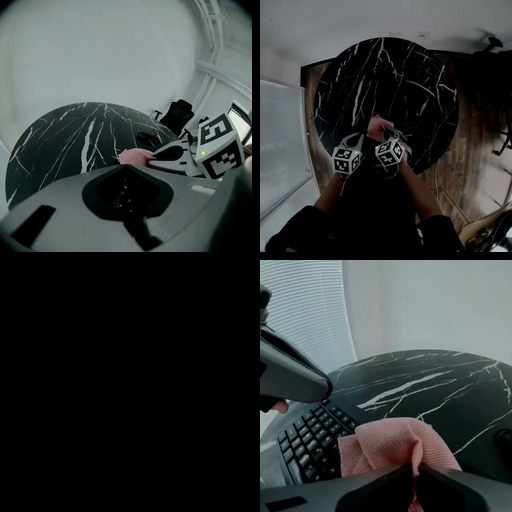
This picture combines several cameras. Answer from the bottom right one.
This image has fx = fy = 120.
<question>Which object has the greater depth, the black keyboard at pixel (309, 436) or the pink cloth at pixel (390, 445)?</question>
<answer>black keyboard</answer>
<question>When you look at this photo, can you tell me which of the two, the surface at (392, 469) or the surface at (325, 394), is positioned farther away from the camera that took it?</question>
<answer>surface at (325, 394)</answer>
<question>how far away is the surface at (411, 427) from the camera in this shot
Answer in cm.</question>
<answer>11.8</answer>
<question>How far away from the viewer does the surface at (510, 364) sit (cm)?</question>
<answer>45.5</answer>
